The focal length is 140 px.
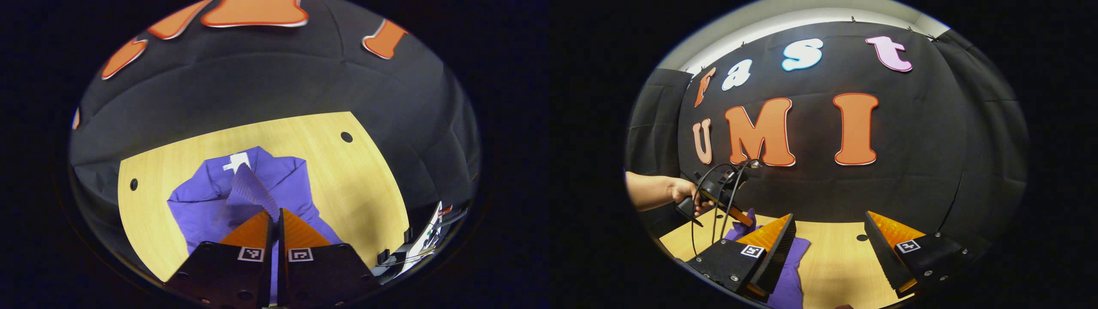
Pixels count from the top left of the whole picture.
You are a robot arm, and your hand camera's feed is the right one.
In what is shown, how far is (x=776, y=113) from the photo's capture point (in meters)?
0.48

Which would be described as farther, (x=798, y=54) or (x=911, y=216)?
(x=911, y=216)

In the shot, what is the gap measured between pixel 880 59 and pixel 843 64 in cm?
16.3

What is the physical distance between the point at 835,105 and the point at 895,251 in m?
0.48

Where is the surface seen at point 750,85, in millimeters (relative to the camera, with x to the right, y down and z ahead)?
(-337, -373, 482)

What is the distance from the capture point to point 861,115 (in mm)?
457

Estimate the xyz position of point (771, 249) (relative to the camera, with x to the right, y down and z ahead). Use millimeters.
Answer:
(-39, 76, 74)

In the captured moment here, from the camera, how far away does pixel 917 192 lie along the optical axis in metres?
0.53

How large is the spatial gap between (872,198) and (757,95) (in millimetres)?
725

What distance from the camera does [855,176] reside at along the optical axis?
540 mm

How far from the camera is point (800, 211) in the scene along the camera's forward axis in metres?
0.65

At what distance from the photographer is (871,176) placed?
1.753ft

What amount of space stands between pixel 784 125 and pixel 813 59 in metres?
0.34

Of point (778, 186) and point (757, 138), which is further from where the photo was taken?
point (778, 186)

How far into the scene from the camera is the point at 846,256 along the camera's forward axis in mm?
406

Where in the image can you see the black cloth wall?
(926,141)

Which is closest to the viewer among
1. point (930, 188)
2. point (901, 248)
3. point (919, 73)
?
point (901, 248)

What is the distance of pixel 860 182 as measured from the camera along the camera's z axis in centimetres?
54.9
